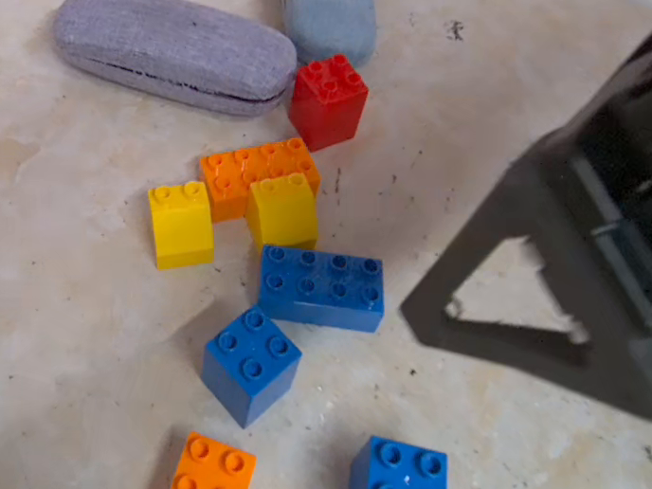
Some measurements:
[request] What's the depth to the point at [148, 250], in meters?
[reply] 0.346
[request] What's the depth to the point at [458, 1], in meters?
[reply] 0.520
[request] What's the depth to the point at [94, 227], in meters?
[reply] 0.346
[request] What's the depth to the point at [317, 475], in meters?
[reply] 0.302
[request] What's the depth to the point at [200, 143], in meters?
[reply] 0.396
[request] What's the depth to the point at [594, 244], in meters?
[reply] 0.163
